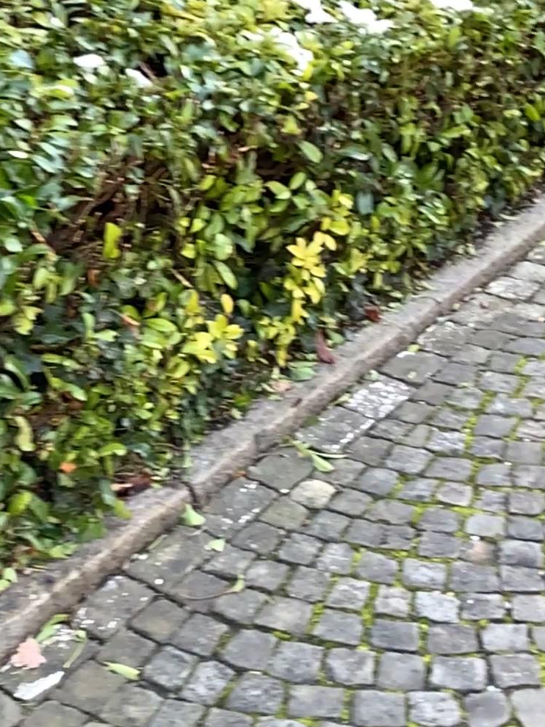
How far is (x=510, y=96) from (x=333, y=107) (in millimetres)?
1035

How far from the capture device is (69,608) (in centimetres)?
232

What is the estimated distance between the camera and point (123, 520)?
254 centimetres

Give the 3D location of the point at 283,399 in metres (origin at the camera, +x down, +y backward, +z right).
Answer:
(0.09, -3.02, 0.03)

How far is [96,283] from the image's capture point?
2.49 m

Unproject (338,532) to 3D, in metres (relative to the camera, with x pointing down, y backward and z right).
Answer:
(0.36, -2.56, 0.14)

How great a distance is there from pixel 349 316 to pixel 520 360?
0.49 metres

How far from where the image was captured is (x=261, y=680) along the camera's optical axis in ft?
7.10

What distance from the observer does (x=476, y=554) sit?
2473 millimetres

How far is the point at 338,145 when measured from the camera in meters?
3.18

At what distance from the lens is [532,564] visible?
243 cm

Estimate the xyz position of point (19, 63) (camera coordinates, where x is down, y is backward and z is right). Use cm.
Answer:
(-61, -232, -52)

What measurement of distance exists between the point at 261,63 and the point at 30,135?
75 cm

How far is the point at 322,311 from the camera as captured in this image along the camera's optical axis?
125 inches

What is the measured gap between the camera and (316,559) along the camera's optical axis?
2477 millimetres

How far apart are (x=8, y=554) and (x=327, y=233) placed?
130 centimetres
